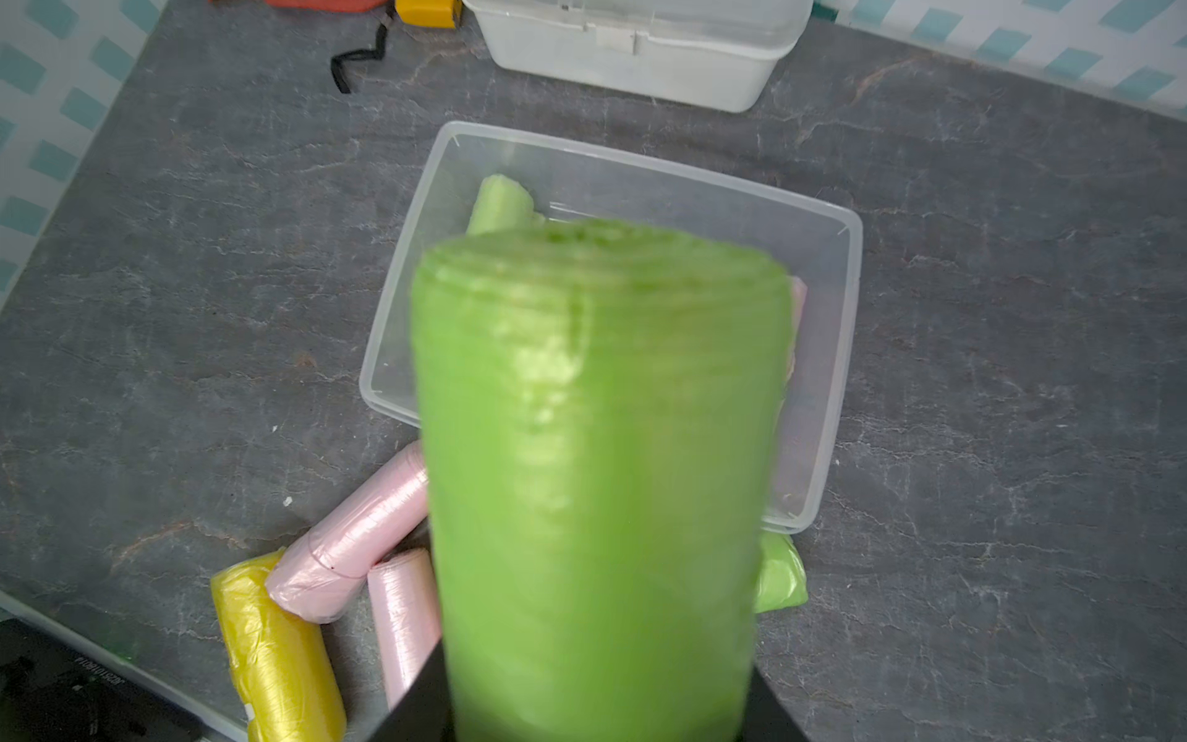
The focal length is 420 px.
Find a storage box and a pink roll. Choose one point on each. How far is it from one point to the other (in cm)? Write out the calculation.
Storage box: at (578, 179), depth ≈ 31.7 cm
Pink roll: at (315, 580), depth ≈ 29.6 cm
Offset across the image ≈ 33.4 cm
Depth offset = 31.7 - 29.6 = 2.1 cm
Total distance = sqrt(offset across the image^2 + depth offset^2) = sqrt(33.4^2 + 2.1^2) = 33.5 cm
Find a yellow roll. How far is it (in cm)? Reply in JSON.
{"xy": [282, 673], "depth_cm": 29.0}
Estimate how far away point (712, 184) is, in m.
0.288
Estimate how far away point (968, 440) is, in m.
0.330
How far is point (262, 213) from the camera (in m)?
0.395
